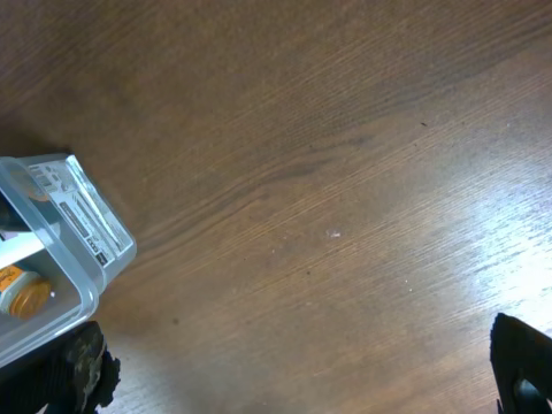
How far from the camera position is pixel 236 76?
30.2cm

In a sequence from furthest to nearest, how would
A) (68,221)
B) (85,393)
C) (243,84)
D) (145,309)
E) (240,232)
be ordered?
(145,309), (240,232), (243,84), (68,221), (85,393)

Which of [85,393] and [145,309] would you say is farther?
[145,309]

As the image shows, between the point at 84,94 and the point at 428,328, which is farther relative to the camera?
the point at 428,328

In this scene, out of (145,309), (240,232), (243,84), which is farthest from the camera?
(145,309)

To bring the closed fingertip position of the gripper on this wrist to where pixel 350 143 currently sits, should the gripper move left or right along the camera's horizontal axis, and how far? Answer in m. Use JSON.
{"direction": "right", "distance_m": 0.060}

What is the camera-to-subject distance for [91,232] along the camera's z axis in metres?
0.290

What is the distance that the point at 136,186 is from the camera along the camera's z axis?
0.335 m

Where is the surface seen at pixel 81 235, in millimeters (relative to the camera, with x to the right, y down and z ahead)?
(-143, 21, 275)

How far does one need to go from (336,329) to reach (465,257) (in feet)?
0.441

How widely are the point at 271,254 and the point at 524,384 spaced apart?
0.272m

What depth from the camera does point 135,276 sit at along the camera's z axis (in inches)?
14.17

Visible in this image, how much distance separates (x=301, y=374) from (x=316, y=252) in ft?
0.433

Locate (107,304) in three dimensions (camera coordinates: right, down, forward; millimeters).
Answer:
(-167, 96, 371)

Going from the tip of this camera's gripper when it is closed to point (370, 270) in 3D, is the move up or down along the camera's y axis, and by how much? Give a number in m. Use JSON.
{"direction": "down", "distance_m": 0.023}

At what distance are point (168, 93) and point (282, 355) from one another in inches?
10.46

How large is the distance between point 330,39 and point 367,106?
0.194ft

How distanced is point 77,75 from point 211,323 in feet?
0.828

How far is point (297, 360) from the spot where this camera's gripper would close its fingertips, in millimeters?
298

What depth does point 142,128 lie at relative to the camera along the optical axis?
320 mm

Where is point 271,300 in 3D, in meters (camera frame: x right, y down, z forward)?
(-0.004, 0.089, 0.353)

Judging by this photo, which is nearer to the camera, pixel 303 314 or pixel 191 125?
pixel 191 125

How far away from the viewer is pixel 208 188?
0.329m

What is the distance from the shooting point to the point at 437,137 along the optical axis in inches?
11.79

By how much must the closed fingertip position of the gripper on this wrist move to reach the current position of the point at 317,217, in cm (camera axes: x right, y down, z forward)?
(3.5, -2.5, 23.2)

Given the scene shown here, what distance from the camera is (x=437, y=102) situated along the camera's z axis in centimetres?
29.3

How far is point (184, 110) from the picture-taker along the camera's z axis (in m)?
0.313
